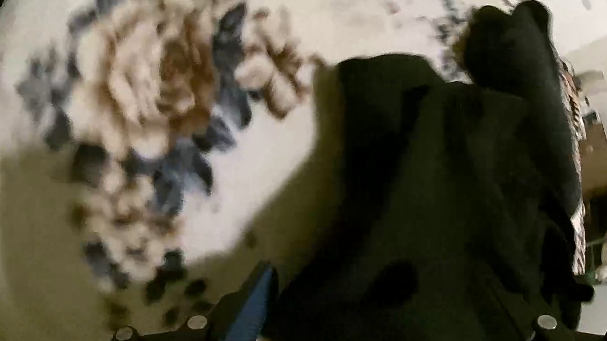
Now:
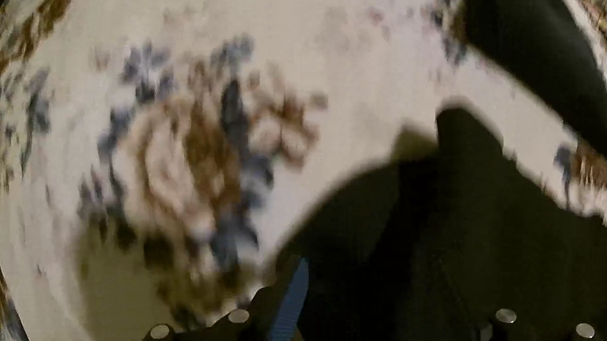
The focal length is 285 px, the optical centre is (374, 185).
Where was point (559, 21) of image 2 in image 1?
[550, 76]
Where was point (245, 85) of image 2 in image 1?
[251, 16]
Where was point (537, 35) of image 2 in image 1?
[529, 81]
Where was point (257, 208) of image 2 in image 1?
[221, 146]
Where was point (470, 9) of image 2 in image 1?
[472, 38]
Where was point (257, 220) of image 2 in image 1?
[217, 159]
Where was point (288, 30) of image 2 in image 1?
out of view
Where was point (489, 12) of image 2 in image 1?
[491, 46]
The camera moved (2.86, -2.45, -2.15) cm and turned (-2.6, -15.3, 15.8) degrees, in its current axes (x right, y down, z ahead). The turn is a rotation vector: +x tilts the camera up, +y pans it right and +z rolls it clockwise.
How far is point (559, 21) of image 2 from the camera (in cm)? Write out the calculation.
Same point in image 1: (550, 76)
Lens distortion: too large to triangulate
Estimated depth: about 26.5 cm
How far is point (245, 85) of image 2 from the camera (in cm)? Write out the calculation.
Same point in image 1: (251, 16)
Lens distortion: too large to triangulate
Estimated depth: about 19.1 cm
